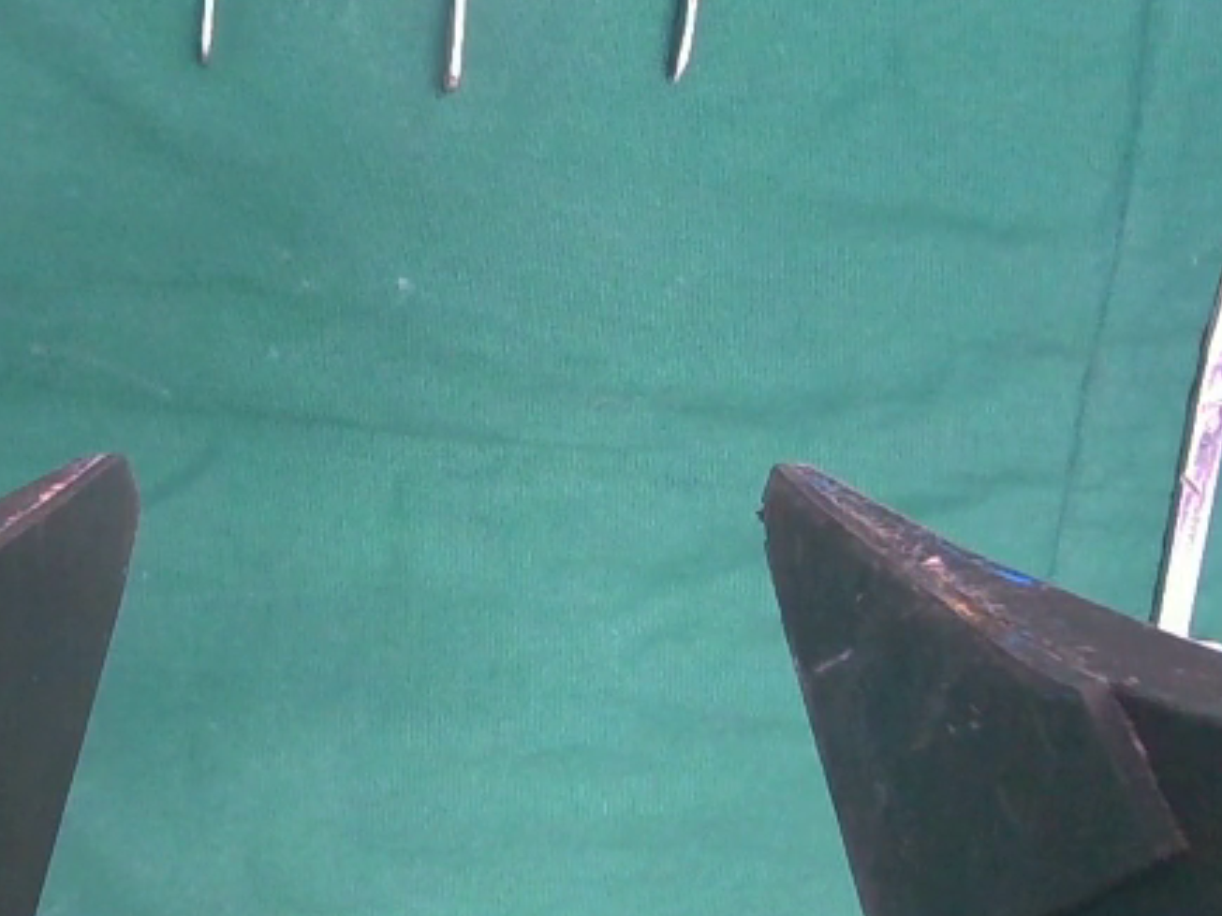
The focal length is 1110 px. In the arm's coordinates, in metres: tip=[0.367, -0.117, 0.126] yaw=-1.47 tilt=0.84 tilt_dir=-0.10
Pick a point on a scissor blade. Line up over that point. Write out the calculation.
Scissor blade: pixel (1212, 408)
Spot straight below the gripper: (349, 410)
Offset right in the image ≈ 0.232 m
Offset up in the image ≈ -0.002 m
Image right, in the arm's axes = (cos(yaw), sin(yaw)) = (cos(-1.47), sin(-1.47)) = (0.101, -0.995)
Image up, in the arm's axes = (-sin(yaw), cos(yaw)) = (0.995, 0.101)
Move = offset right × image right + offset up × image up = 0.232 × (0.101, -0.995) + (-0.002) × (0.995, 0.101) = (0.021, -0.231) m
Goal = tip + move = (0.367, -0.117) + (0.021, -0.231) = (0.388, -0.348) m
Length of the move = √(0.021² + (-0.231)²) = 0.232 m
Lined up already (within 0.02 m)? 0.232 ≥ 0.02, so no
